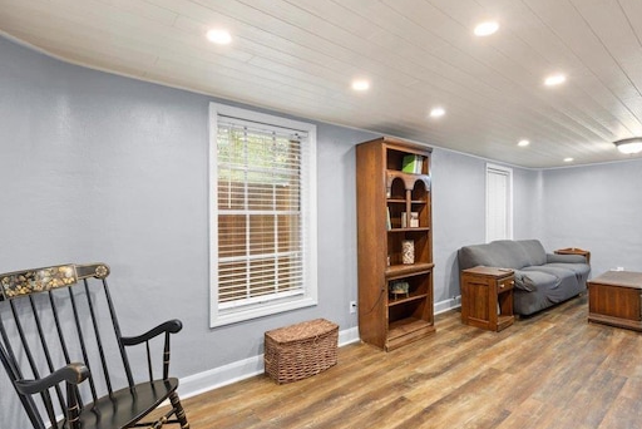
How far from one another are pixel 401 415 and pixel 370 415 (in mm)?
219

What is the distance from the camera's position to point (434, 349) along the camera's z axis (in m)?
3.47

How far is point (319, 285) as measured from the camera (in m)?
3.56

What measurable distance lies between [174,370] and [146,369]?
0.20m

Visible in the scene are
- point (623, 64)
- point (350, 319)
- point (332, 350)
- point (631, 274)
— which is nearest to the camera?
point (623, 64)

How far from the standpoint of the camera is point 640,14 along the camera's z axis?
5.43ft

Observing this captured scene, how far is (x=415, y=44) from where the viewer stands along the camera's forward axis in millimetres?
2051

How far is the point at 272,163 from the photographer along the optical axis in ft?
11.1

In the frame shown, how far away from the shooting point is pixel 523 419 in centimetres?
217

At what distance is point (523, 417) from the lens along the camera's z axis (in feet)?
7.21

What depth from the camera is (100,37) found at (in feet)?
6.88

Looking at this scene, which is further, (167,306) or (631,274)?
(631,274)

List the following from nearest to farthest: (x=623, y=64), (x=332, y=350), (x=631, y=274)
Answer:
(x=623, y=64)
(x=332, y=350)
(x=631, y=274)

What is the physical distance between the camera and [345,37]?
2.00 meters

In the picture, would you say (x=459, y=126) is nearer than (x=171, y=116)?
No

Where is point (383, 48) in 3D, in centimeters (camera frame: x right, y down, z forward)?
(38, -99, 212)

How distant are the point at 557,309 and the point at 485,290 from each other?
5.51 feet

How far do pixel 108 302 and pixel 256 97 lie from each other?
1.87m

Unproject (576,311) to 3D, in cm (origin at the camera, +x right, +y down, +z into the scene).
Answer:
(368, 140, 459)

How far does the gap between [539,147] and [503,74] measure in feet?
9.96

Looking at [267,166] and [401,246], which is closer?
[267,166]

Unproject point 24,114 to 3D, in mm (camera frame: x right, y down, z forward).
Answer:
(-1698, -567, 2205)

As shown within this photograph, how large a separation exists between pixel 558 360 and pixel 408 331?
147 cm
